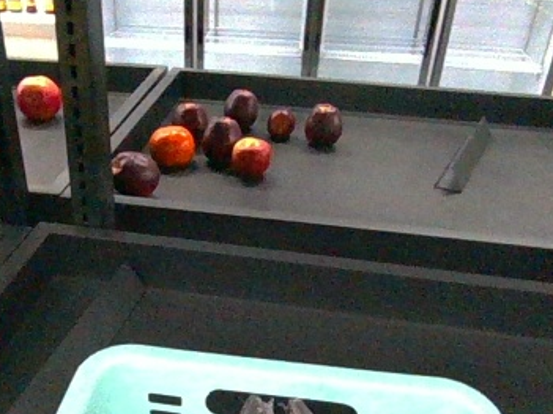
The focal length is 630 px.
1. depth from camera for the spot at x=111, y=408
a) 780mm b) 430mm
b
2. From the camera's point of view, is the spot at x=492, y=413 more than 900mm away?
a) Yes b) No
b
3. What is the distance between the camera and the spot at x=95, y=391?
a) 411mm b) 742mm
a
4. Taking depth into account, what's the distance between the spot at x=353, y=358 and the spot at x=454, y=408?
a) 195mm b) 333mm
b
